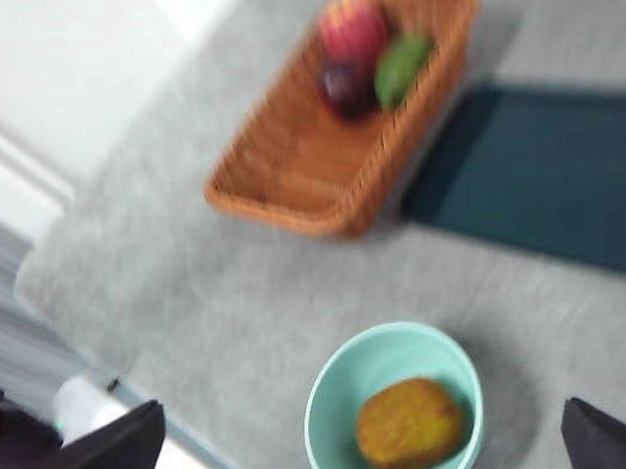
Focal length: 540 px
> Is the yellowish fruit lost if only the left half of the frame is kept?
yes
> Which border of the frame, left or right, lies furthest from the yellowish fruit?
left
